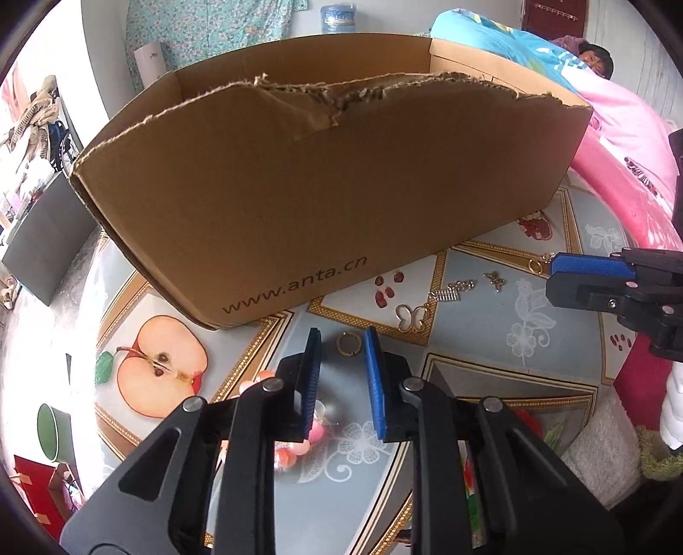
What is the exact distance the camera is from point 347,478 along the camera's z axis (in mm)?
92

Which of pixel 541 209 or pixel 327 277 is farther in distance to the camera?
pixel 541 209

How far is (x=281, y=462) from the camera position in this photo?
0.307 ft

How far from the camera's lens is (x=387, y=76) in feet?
0.201

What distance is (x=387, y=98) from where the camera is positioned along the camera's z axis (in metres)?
0.065

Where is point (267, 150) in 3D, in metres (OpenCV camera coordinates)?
(-0.021, -0.034, 0.066)

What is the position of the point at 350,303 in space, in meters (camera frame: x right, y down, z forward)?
(0.004, 0.017, 0.145)

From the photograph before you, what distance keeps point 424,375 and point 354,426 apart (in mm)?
43

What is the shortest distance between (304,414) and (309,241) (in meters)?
0.066

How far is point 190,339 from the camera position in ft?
0.430

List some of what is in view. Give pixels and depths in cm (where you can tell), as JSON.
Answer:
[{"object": "outlined butterfly charm", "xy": [410, 319], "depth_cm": 13.8}, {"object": "table", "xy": [533, 376], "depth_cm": 11.2}, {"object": "small gold ring", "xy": [349, 344]}, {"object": "smaller butterfly", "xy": [495, 280], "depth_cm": 15.0}, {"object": "torn cardboard box", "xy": [324, 182], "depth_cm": 8.4}]

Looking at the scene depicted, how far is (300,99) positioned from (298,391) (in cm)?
8.5

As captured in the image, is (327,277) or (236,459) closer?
(236,459)

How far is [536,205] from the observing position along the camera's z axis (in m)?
0.176

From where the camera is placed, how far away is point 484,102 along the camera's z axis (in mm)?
75

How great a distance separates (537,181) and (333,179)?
0.528ft

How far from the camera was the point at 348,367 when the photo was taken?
0.124m
